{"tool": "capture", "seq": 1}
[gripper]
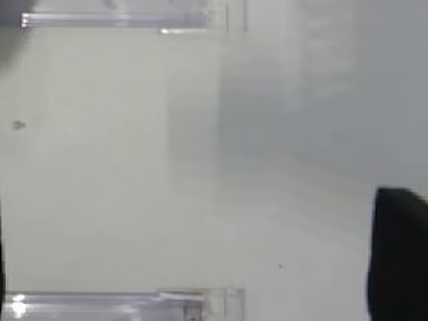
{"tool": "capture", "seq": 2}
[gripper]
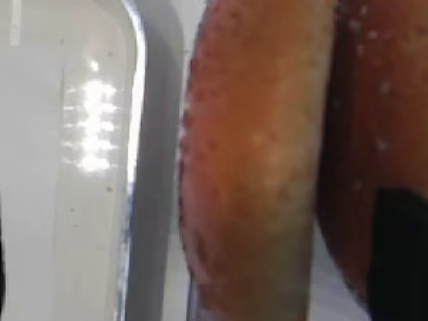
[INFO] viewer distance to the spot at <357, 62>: 140 mm.
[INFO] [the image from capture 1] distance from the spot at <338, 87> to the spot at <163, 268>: 108 mm.
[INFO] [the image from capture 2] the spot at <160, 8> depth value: 218 mm.
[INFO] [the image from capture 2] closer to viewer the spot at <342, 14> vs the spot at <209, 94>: The spot at <209, 94>.
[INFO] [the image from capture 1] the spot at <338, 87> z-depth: 294 mm.
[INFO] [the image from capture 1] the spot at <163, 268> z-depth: 305 mm.
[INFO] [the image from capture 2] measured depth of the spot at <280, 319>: 121 mm.
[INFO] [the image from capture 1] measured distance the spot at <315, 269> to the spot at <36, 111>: 137 mm.
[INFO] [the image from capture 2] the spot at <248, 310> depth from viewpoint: 123 mm.
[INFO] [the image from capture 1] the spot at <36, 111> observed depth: 293 mm.
